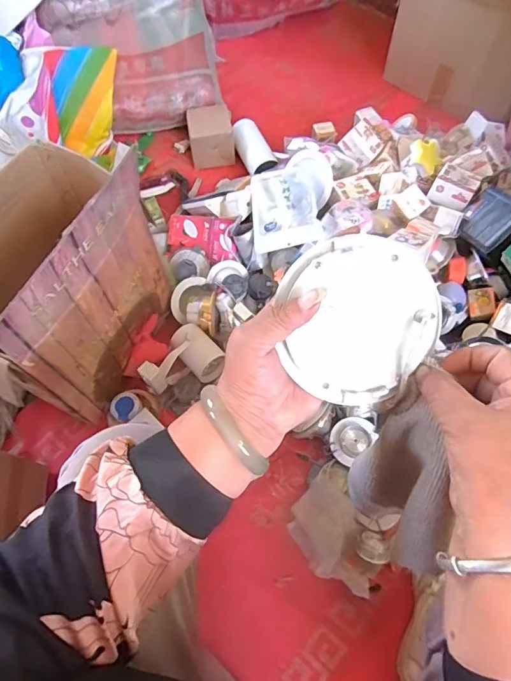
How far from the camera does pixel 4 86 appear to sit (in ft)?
3.292

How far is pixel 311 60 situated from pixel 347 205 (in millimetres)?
786

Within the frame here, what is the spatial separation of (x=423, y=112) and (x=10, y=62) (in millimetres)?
1109

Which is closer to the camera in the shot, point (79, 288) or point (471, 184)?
point (79, 288)

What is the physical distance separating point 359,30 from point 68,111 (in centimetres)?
98.1

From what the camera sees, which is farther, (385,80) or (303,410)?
(385,80)

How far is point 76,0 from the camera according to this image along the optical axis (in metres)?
1.044

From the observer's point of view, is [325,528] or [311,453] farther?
[311,453]

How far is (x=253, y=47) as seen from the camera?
4.638 feet

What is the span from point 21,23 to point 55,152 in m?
0.634

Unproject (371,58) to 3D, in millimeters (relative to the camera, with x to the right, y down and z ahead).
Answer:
(369, -894, 1359)

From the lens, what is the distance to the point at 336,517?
2.375 feet

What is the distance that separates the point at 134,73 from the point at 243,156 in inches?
13.31

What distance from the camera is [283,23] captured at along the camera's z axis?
1457mm

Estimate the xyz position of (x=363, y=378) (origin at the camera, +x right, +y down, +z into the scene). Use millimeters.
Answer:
(74, 26, 294)

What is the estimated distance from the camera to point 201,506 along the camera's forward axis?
0.289 meters

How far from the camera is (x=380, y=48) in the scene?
1.361 metres

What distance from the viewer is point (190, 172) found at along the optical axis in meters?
1.173

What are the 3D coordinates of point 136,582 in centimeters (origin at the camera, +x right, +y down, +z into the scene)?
(-7.7, 15.7, 27.8)

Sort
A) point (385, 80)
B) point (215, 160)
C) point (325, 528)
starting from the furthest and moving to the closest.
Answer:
point (385, 80), point (215, 160), point (325, 528)

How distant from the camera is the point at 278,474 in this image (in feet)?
2.651

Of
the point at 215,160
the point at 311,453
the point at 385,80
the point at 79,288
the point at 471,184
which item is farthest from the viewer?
the point at 385,80

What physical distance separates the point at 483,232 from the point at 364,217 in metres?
0.247
